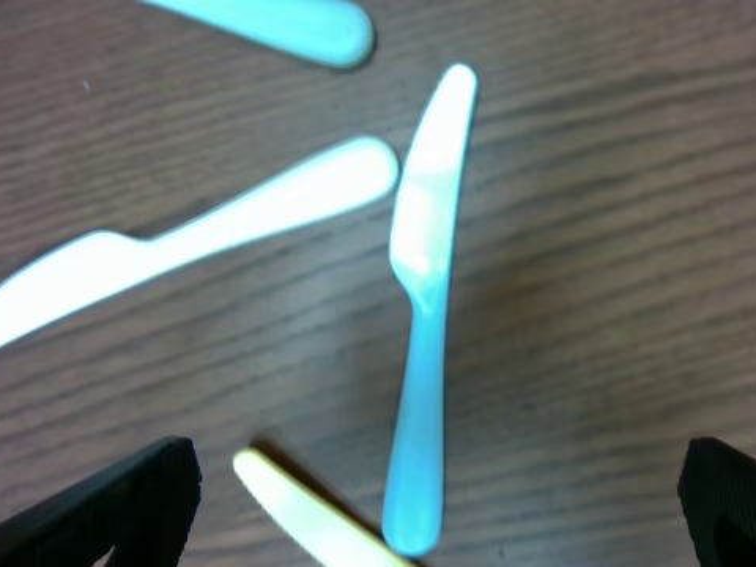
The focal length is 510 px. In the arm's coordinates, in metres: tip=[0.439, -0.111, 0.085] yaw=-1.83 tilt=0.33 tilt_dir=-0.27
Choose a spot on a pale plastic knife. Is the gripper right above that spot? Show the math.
Pale plastic knife: at (106, 262)
Going straight down, the gripper lands at: (432, 353)
Offset right in the picture ≈ -0.119 m
Offset up in the picture ≈ 0.033 m
Picture right, in the arm's axes = (cos(yaw), sin(yaw)) = (cos(-1.83), sin(-1.83)) = (-0.256, -0.967)
Picture up, in the arm's axes = (-sin(yaw), cos(yaw)) = (0.967, -0.256)
Move = offset right × picture right + offset up × picture up = -0.119 × (-0.256, -0.967) + 0.033 × (0.967, -0.256) = (0.062, 0.107) m
Target = tip + move = (0.439, -0.111) + (0.062, 0.107) = (0.501, -0.004) m
Length of the move = √(0.062² + 0.107²) = 0.124 m
Lined up (within 0.02 m)? 0.124 ≥ 0.02, so no
